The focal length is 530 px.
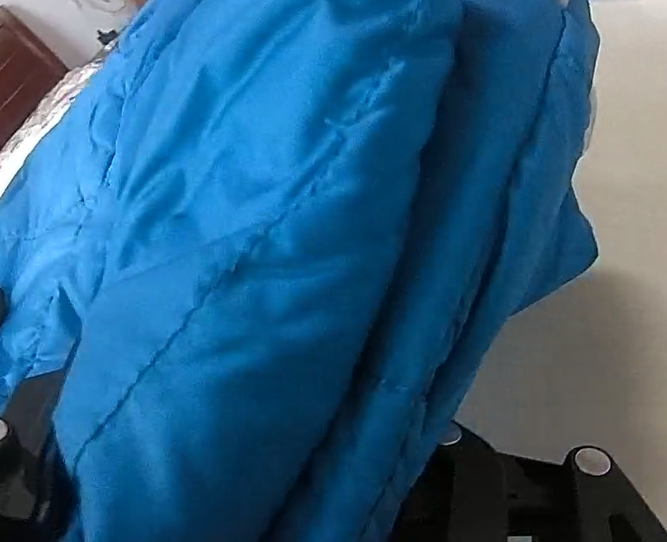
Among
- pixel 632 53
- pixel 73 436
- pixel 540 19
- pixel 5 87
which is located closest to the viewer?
pixel 73 436

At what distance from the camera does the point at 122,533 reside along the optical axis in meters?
0.06

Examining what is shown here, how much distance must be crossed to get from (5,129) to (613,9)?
2.65 metres

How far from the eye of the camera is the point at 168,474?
65 millimetres

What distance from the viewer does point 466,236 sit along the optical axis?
0.08m

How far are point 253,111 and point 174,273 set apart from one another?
28mm

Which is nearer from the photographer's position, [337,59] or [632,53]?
[337,59]

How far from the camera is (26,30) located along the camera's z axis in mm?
2272

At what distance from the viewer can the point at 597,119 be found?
26.6cm

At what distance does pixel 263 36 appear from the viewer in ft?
0.26

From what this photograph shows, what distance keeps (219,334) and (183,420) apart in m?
0.01

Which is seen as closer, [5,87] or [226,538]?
[226,538]

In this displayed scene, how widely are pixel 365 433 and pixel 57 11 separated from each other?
313.8cm

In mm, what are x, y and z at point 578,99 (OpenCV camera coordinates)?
(51, -31, 95)

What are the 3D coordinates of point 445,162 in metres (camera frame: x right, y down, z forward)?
(0.018, -0.016, 0.082)

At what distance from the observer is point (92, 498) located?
6.5 centimetres

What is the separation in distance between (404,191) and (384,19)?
0.085 feet

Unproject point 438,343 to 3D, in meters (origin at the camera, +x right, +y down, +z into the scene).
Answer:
(0.016, 0.011, 0.079)

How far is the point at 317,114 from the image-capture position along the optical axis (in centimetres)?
7.2

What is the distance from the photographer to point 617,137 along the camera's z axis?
0.25 metres

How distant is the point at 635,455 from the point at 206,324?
0.17 m

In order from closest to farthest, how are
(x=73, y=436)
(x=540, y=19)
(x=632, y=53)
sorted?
1. (x=73, y=436)
2. (x=540, y=19)
3. (x=632, y=53)

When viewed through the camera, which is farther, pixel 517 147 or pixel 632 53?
pixel 632 53
